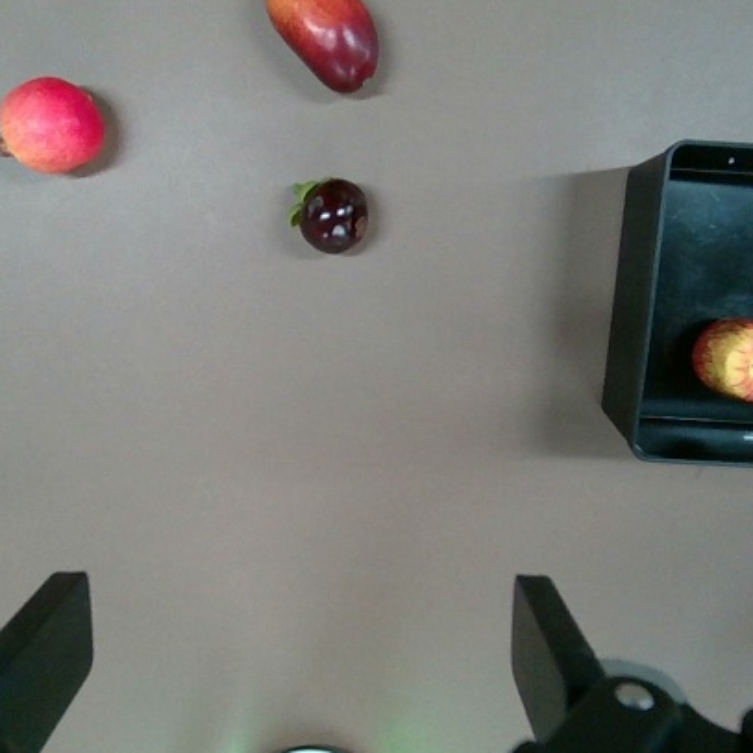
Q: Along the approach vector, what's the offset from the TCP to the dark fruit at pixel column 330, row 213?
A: Around 424 millimetres
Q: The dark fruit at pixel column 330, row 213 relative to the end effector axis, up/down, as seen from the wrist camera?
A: Up 127 millimetres
